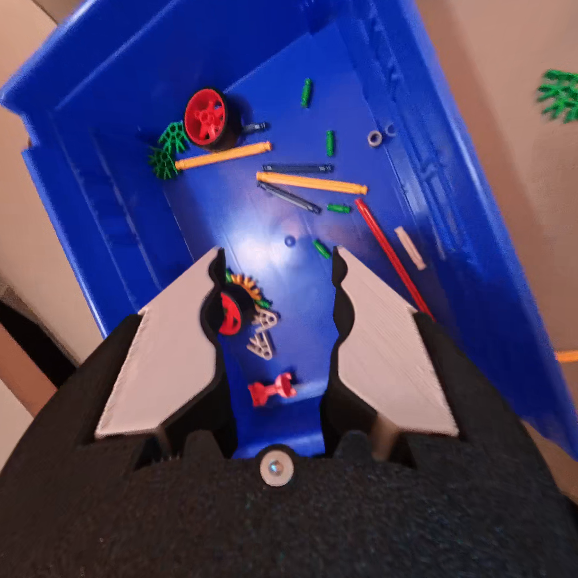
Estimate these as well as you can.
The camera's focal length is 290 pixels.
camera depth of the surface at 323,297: 9.5 inches
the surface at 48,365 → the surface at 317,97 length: 15.7 inches
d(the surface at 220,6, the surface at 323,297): 7.9 inches
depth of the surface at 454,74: 7.5 inches
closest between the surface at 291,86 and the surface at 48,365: the surface at 291,86
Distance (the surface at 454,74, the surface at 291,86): 4.4 inches
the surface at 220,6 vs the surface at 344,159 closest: the surface at 220,6
